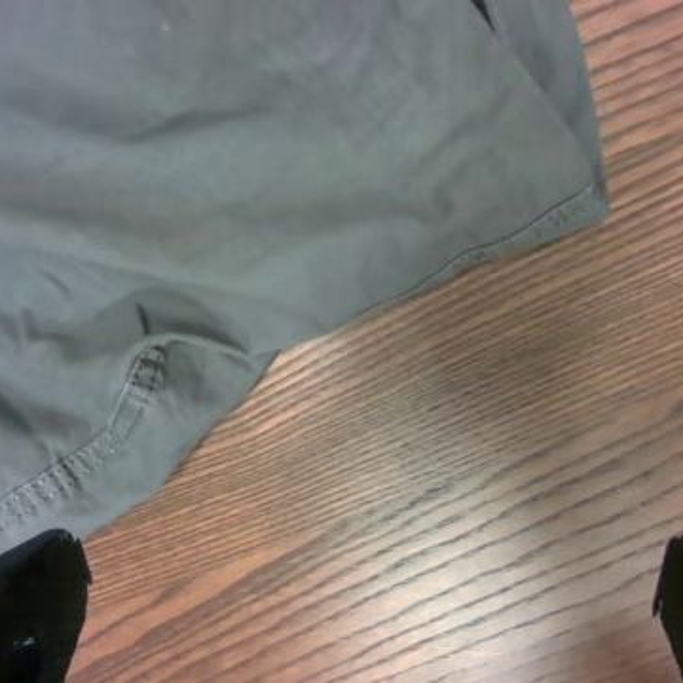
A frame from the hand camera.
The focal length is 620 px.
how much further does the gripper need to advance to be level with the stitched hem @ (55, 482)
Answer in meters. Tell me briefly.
Estimated 0.147 metres.
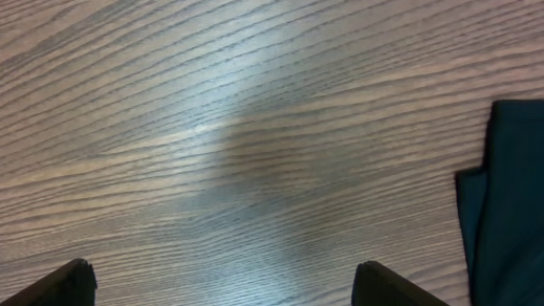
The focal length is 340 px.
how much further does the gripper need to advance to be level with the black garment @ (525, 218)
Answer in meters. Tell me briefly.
Estimated 0.147 metres.
